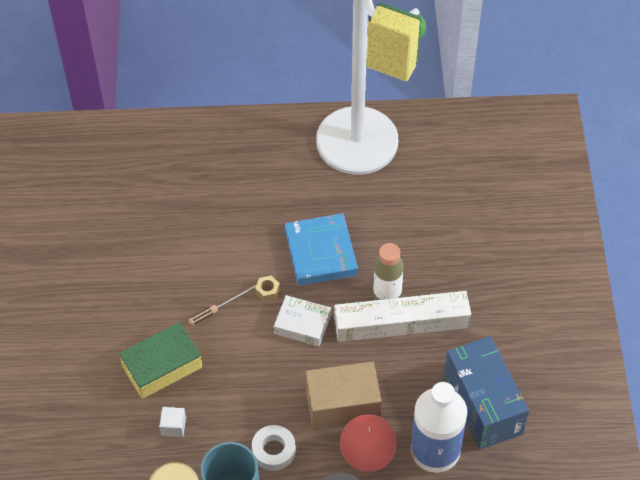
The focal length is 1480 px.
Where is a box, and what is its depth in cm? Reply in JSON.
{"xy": [342, 394], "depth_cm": 206.8}
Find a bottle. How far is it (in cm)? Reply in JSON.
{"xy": [388, 273], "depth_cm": 214.8}
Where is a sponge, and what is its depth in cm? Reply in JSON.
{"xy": [160, 360], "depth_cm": 212.6}
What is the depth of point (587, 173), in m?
2.354
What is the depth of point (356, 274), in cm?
224.7
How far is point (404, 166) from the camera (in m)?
2.363
